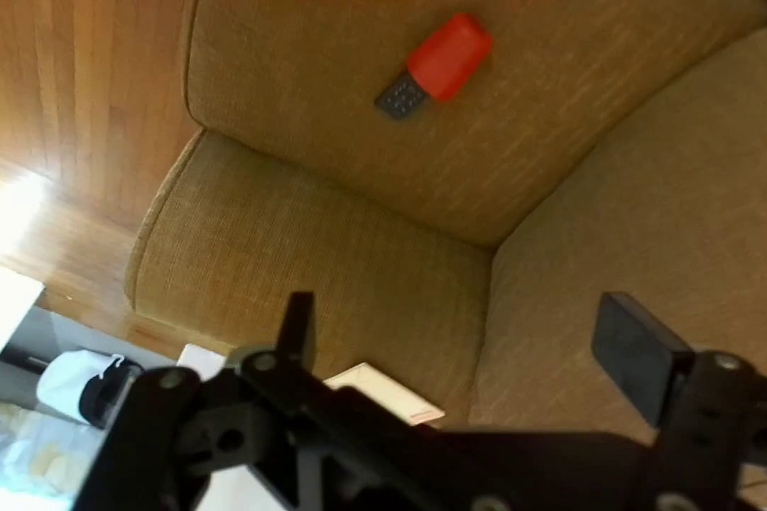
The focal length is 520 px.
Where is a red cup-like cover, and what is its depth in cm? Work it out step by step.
Location: (449, 57)
Endpoints: (430, 35), (470, 74)
Span in pixels = √((470 - 430)² + (74 - 35)²) = 56 px
Physical span ≈ 6.7 cm
Depth = focal length × physical span / span in pixels = 520 × 6.7 / 56 = 62.2 cm
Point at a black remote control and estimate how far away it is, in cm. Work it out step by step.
Location: (402, 95)
Endpoints: (388, 85), (413, 111)
Span in pixels = √((413 - 388)² + (111 - 85)²) = 36 px
Physical span ≈ 5.1 cm
Depth = focal length × physical span / span in pixels = 520 × 5.1 / 36 = 73.7 cm
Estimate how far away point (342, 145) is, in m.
0.820
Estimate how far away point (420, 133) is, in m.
0.773
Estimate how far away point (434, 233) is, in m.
0.930
